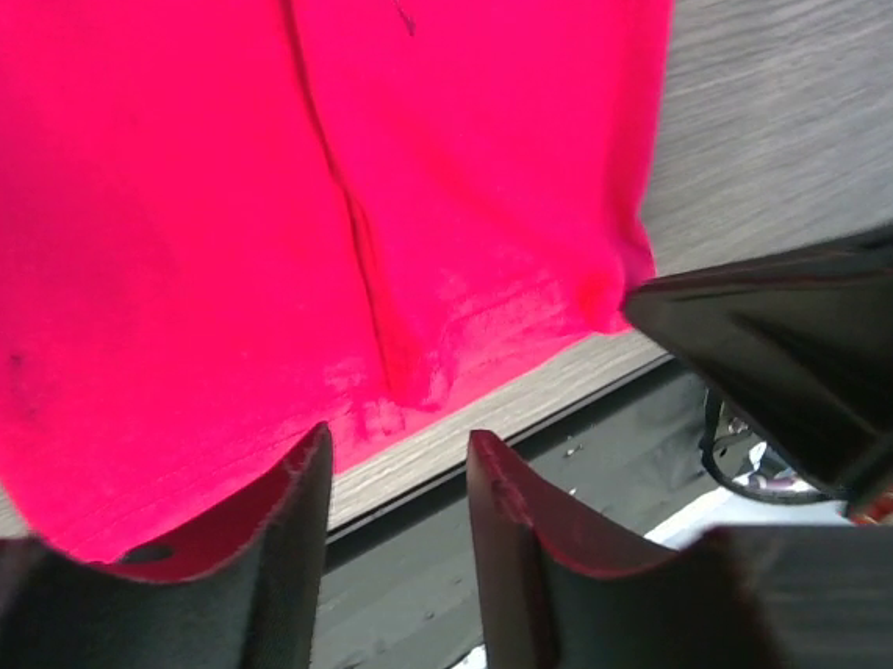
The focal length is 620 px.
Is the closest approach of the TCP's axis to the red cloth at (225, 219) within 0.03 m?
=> Nope.
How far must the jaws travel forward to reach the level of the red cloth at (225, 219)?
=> 0.041 m.
